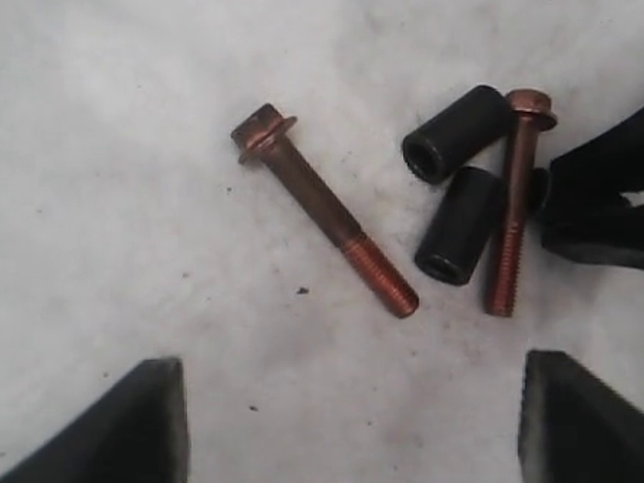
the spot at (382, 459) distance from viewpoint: 20.3 cm
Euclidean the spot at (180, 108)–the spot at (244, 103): 1.8 cm
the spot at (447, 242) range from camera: 20.7 cm
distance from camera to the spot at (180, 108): 19.8 cm
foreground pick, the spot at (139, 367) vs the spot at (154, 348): The spot at (139, 367)
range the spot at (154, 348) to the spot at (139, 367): 7.5 cm
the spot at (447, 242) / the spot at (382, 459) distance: 6.3 cm
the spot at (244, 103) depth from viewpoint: 20.4 cm
